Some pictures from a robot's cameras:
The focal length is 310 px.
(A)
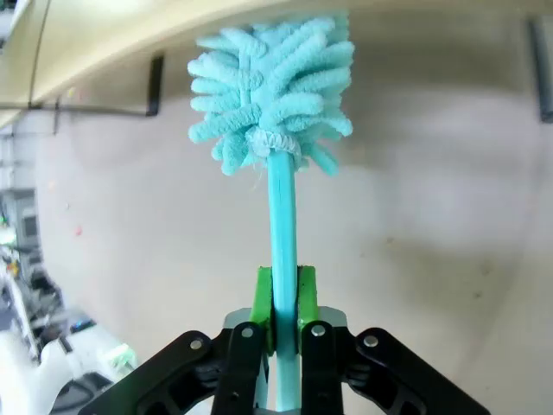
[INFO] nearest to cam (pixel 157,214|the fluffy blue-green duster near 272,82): the fluffy blue-green duster near 272,82
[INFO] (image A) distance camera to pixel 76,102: 49.0 centimetres
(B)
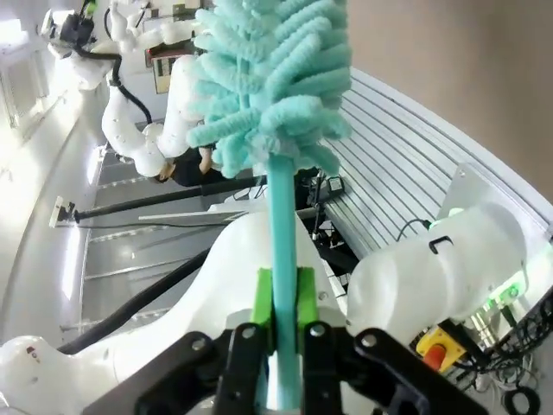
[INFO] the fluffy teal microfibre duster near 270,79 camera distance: 10.5 centimetres
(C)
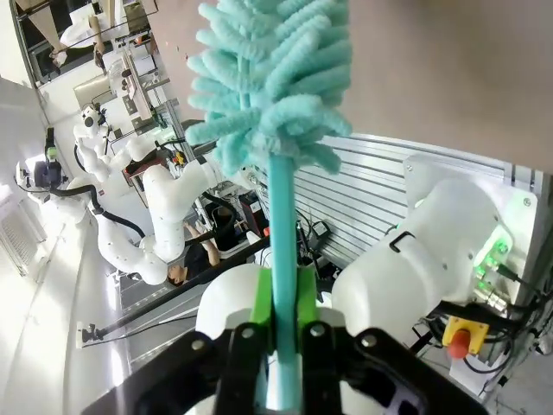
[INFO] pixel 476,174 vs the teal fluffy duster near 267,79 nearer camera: the teal fluffy duster near 267,79
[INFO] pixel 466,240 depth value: 34.6 centimetres
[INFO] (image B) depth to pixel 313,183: 95.5 centimetres
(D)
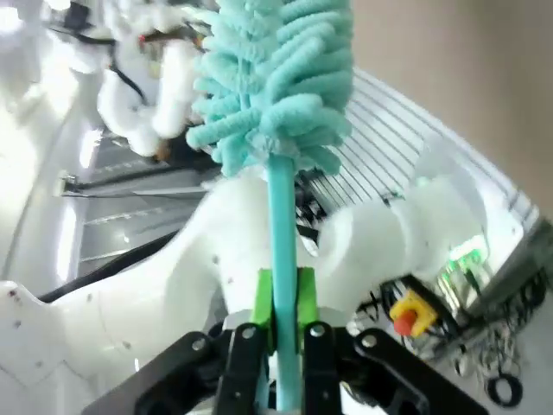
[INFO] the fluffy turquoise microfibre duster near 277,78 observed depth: 10.6 centimetres
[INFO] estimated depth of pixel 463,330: 46.2 centimetres
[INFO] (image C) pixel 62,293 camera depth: 282.4 centimetres
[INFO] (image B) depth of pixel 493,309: 35.9 centimetres
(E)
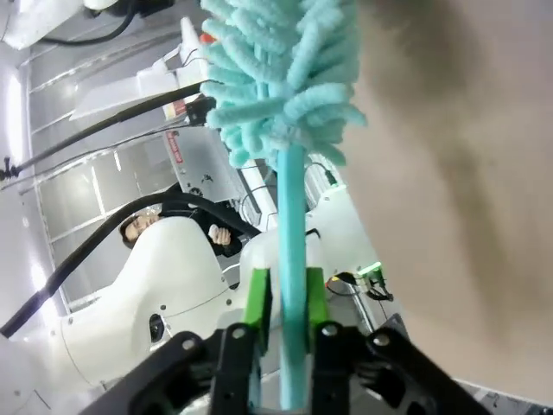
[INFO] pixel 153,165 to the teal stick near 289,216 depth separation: 272.1 centimetres
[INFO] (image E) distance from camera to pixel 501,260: 16.0 centimetres
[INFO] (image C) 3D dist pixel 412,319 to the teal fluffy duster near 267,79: 31.0 centimetres
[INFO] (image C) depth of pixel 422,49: 22.1 centimetres
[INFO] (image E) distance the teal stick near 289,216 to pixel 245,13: 8.2 centimetres
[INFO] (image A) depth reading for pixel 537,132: 15.6 centimetres
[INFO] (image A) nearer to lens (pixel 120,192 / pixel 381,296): pixel 381,296
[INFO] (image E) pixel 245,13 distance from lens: 10.4 centimetres
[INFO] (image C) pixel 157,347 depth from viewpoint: 342.1 centimetres
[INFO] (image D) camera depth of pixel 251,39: 10.9 centimetres
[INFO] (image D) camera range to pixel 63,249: 284.0 centimetres
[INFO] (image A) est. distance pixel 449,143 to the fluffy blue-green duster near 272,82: 15.4 centimetres
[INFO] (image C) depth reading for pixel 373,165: 57.6 centimetres
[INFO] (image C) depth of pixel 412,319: 31.5 centimetres
